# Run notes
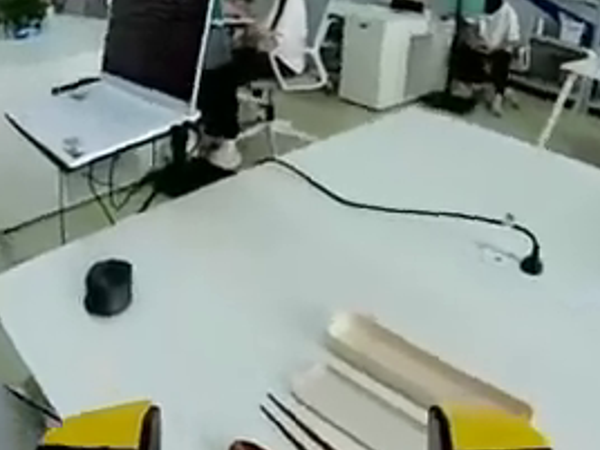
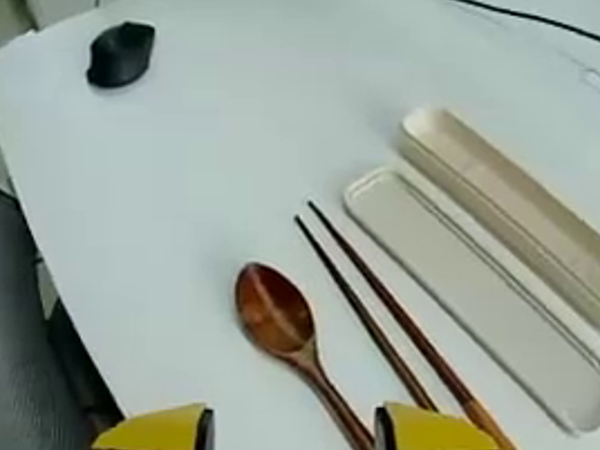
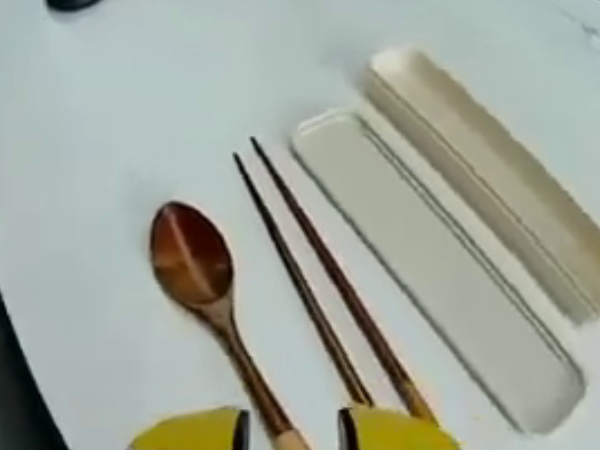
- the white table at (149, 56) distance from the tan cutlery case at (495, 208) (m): 0.27
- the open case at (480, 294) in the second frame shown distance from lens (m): 0.30
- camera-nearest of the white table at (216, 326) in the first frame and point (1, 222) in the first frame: white table at (216, 326) in the first frame
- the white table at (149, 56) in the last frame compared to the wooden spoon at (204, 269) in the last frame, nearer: wooden spoon
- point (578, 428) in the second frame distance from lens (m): 0.24
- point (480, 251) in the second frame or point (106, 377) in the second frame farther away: point (480, 251) in the second frame
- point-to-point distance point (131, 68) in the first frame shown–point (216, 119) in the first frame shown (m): 1.97
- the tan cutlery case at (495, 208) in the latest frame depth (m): 0.29
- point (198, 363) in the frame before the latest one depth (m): 0.26
